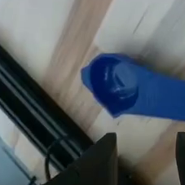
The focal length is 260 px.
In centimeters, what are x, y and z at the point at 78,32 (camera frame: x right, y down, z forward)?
(-1.2, -5.6, 25.4)

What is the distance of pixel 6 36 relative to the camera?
1.089 feet

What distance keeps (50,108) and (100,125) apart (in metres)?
0.065

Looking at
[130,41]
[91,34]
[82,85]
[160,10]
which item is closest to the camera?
[160,10]

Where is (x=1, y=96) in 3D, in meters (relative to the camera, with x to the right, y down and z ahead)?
(-0.121, 0.006, 0.368)

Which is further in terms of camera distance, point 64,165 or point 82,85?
point 64,165

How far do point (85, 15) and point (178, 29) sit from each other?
8.9cm

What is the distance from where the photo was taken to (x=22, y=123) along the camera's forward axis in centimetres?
35.6

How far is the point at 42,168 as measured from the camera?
0.399 m

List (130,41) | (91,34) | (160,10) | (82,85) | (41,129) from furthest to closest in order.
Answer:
(41,129) → (82,85) → (91,34) → (130,41) → (160,10)

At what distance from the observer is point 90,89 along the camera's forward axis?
0.782 ft

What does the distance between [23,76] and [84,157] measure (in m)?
0.263

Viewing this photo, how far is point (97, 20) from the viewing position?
0.233 meters

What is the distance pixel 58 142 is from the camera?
12.39 inches

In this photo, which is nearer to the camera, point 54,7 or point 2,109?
point 54,7

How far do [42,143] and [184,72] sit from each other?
0.214 meters

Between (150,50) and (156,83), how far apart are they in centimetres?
3.2

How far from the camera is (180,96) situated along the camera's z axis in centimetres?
18.7

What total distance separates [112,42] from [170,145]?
0.105 m

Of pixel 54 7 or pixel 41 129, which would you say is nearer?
pixel 54 7

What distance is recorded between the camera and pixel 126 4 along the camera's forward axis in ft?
0.682

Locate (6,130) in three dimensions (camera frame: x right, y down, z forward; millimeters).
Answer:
(-135, 61, 433)

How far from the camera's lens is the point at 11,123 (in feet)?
1.352
